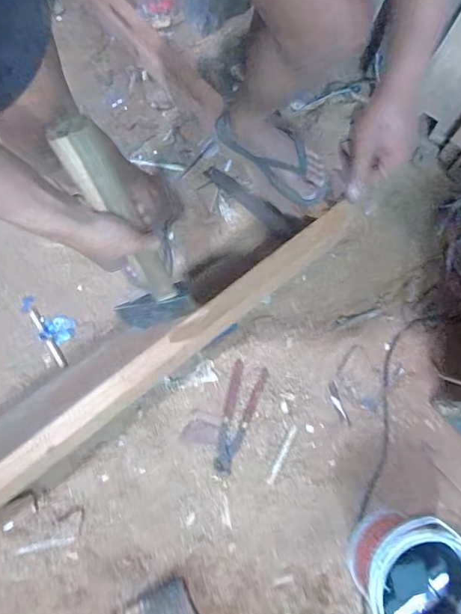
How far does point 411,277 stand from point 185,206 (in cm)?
56.6

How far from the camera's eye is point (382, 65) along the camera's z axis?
1.039 meters

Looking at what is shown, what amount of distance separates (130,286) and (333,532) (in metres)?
0.676

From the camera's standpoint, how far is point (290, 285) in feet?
3.305

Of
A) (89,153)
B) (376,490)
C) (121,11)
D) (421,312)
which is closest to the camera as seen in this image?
(89,153)

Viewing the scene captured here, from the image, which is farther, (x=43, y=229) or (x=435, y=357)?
(x=435, y=357)

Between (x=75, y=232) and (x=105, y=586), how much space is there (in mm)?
738

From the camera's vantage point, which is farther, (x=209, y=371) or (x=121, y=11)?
(x=121, y=11)

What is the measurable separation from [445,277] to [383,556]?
1.977 ft

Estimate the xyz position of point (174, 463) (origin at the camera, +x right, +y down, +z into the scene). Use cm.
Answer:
(-11.3, 32.1, 92.0)

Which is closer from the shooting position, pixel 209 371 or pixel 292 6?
pixel 292 6

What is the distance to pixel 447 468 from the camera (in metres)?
0.852

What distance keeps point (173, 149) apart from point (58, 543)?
91.8 centimetres

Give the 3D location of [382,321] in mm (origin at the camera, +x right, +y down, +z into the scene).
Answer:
(340, 31, 972)

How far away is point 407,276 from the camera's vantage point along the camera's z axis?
1000 mm

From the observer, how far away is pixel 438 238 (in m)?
1.013

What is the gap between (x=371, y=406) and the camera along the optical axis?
0.919 metres

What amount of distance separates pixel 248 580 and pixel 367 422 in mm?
389

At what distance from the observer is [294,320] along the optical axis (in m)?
0.985

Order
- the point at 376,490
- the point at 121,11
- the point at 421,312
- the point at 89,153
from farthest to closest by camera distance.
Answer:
the point at 121,11 → the point at 421,312 → the point at 376,490 → the point at 89,153

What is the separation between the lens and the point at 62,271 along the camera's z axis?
106.0 cm

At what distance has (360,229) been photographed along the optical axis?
3.401 ft

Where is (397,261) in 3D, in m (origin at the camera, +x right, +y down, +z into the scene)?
(0.390, -0.107, 1.011)
